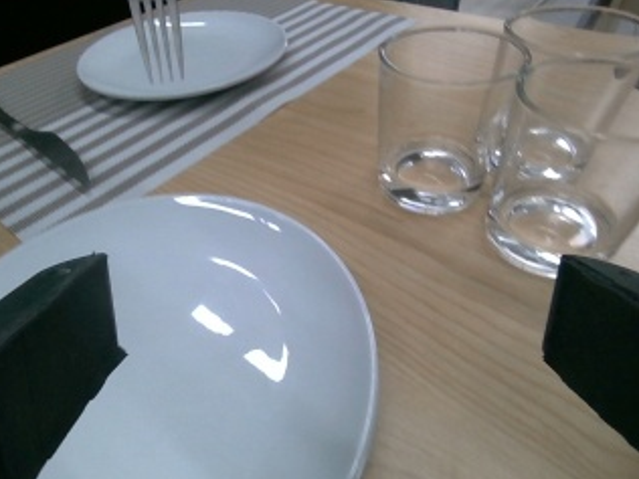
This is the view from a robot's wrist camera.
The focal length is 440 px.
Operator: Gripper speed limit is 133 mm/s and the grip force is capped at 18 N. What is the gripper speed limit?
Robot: The gripper speed limit is 133 mm/s.
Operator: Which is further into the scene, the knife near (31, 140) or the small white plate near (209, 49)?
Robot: The small white plate.
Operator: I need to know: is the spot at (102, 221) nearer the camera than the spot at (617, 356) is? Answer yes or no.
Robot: No.
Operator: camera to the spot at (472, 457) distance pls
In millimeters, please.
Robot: 169 mm.
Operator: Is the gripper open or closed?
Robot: The gripper is open.
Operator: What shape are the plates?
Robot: Round and flat
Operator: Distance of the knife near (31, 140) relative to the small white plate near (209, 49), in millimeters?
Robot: 198 mm.
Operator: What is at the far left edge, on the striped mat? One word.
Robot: Knife
